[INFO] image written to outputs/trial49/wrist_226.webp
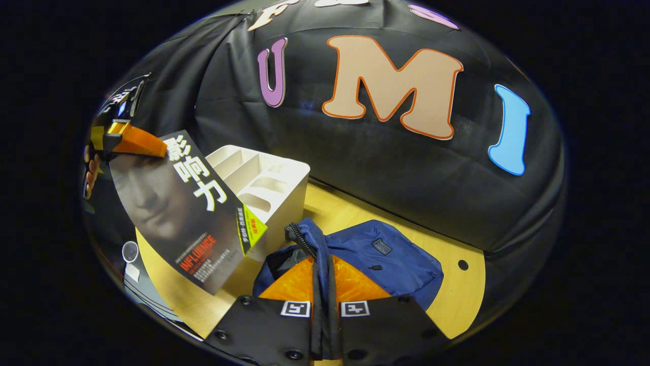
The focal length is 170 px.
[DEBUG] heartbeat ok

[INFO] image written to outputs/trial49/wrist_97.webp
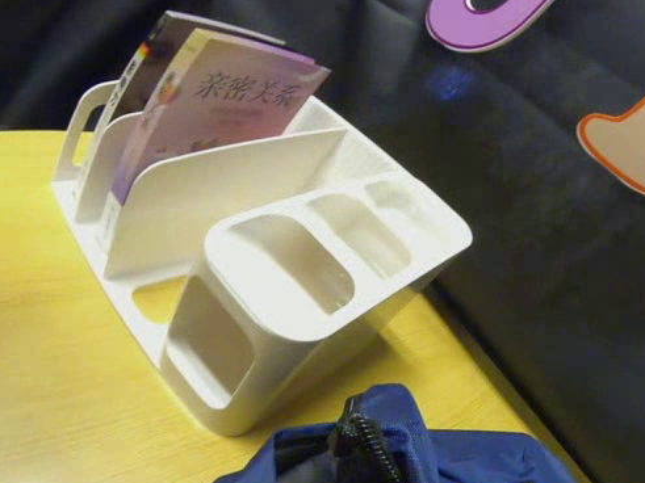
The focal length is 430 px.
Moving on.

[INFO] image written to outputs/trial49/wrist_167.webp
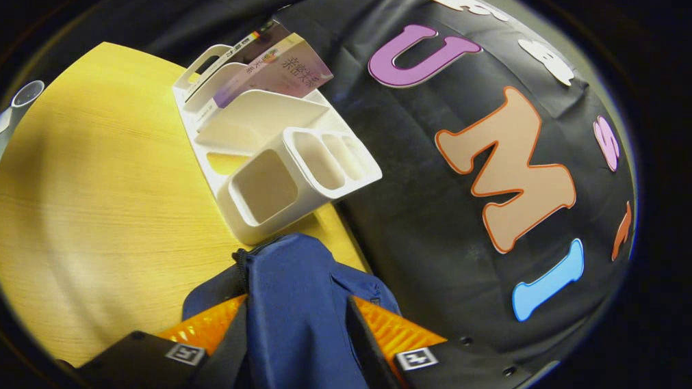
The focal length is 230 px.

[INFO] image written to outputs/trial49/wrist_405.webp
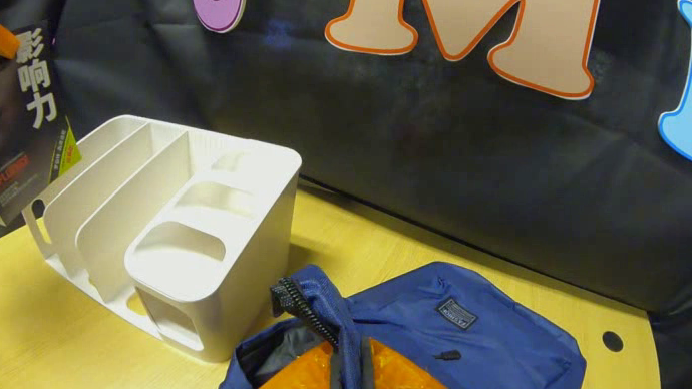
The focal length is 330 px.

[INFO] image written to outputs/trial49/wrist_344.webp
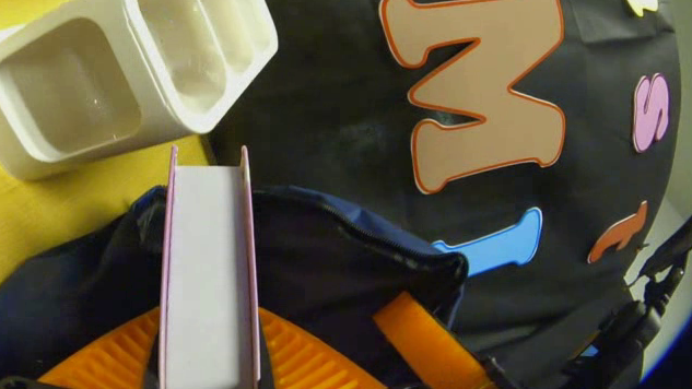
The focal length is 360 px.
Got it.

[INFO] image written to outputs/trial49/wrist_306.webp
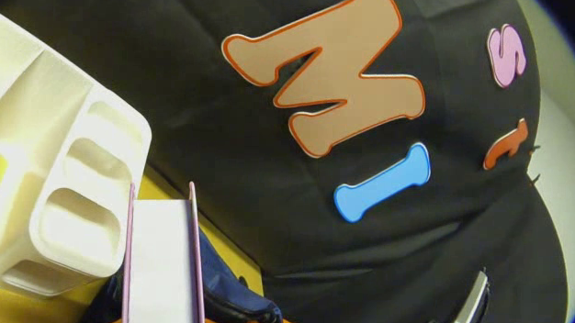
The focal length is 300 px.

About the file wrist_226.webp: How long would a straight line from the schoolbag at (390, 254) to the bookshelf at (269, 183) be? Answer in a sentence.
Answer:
As the crow flies, the schoolbag at (390, 254) to the bookshelf at (269, 183) is 0.354 meters.
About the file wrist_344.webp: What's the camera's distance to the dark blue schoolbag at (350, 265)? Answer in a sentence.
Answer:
Relative to the camera, the dark blue schoolbag at (350, 265) sits at a depth of 0.190 meters.
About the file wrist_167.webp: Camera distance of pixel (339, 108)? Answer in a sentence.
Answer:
From the lens, pixel (339, 108) is about 0.667 meters away.
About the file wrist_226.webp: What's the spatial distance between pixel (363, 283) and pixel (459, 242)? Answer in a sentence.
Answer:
Measured in 3D, the distance from pixel (363, 283) to pixel (459, 242) is 0.628 meters.
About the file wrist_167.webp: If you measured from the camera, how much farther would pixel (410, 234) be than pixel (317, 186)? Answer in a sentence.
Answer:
The difference in camera distance, pixel (410, 234) minus pixel (317, 186), is 0.331 meters.
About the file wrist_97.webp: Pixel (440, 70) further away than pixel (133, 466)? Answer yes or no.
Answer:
Yes.
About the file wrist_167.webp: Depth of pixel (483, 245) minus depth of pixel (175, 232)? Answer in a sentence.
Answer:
Measured from the camera, pixel (483, 245) sits behind pixel (175, 232) by 0.281 meters.
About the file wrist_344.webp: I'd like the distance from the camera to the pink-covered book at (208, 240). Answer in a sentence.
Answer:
The camera sees the pink-covered book at (208, 240) at a depth of 0.112 meters.
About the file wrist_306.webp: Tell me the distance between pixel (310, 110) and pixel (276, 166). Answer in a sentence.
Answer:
Pixel (310, 110) and pixel (276, 166) are 0.164 meters apart.
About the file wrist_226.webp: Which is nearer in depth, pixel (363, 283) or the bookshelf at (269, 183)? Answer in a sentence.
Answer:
Depth-wise, of pixel (363, 283) and the bookshelf at (269, 183), the nearer is pixel (363, 283).
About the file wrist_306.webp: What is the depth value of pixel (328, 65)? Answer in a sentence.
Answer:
The z-distance from the camera to pixel (328, 65) is 0.450 meters.
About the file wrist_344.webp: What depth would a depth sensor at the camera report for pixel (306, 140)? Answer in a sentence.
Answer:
From where the picture was taken, pixel (306, 140) is about 0.506 meters away.
